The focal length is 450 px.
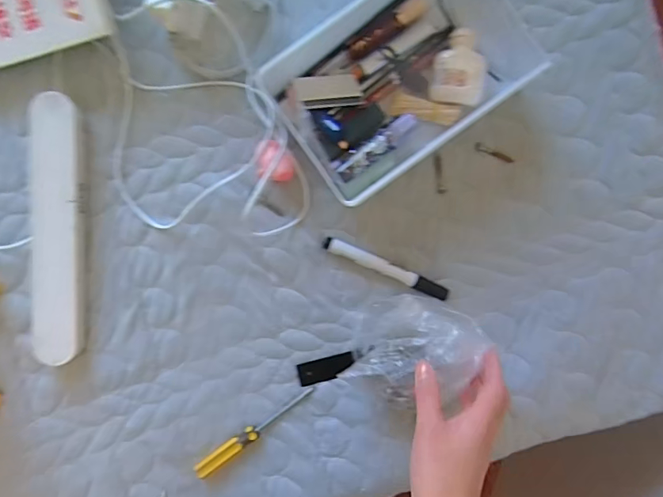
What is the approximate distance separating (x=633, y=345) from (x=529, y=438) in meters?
0.144

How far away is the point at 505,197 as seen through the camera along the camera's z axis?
46.3 cm

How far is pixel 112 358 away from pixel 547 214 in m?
0.466

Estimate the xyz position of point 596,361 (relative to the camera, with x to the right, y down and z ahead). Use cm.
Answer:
(27.1, 11.6, 45.7)

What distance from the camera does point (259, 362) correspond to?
465 millimetres

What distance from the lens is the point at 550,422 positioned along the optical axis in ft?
1.517

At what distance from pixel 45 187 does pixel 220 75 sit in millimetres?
194

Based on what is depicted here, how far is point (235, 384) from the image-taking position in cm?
46.5

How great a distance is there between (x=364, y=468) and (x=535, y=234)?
29.7cm

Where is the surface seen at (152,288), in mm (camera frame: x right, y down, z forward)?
(-181, 40, 459)

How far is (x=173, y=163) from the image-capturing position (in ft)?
1.504

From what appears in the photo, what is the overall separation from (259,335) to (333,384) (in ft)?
0.300

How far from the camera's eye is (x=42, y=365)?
0.454 m

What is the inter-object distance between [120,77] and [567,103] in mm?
446

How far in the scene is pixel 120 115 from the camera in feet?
1.472

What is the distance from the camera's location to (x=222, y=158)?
0.459 metres

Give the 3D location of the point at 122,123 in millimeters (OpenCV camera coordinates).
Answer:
(-207, -124, 449)

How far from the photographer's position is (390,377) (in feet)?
1.309
